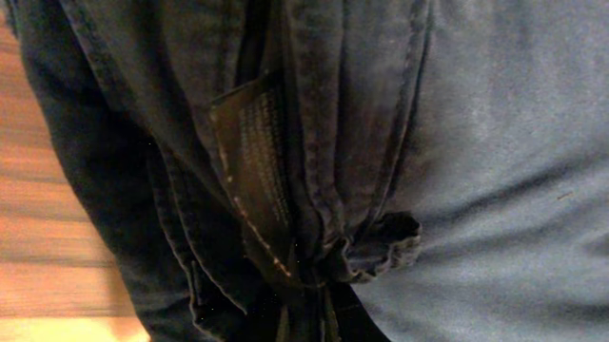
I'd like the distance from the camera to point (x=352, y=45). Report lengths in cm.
approx. 9.9 cm
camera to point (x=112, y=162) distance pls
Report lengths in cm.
approx. 8.7 cm
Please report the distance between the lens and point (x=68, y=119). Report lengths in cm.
approx. 8.1 cm
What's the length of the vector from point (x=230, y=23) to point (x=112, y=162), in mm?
approx. 52 mm
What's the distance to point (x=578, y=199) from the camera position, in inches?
approx. 5.6 in
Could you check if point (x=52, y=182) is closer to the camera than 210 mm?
yes
